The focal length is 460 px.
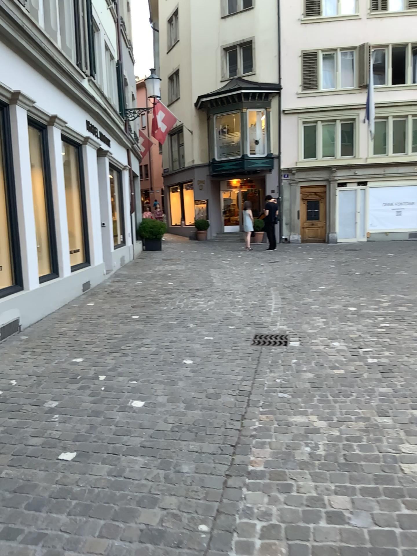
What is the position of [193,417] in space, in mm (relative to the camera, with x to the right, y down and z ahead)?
(-92, 934, 2980)

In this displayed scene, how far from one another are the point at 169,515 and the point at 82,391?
1.57 metres

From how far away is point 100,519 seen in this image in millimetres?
1999

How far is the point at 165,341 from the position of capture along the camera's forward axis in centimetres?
467

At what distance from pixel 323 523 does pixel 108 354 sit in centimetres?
273

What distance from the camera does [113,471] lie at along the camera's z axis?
2.35 meters

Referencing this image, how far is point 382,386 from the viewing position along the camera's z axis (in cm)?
331

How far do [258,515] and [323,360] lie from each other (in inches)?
83.9

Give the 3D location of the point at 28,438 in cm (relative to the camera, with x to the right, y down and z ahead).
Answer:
(-105, 98, 271)

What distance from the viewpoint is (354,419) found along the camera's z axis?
9.36 feet

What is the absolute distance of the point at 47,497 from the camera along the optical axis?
7.07 ft

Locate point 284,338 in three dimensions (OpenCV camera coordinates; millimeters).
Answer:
(772, 672, 4648)

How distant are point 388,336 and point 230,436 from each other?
94.6 inches

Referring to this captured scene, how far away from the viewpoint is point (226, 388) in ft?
11.3

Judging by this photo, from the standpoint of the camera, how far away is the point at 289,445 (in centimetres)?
260

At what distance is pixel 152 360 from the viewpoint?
4.08 meters

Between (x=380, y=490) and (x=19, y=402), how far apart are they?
7.77 feet
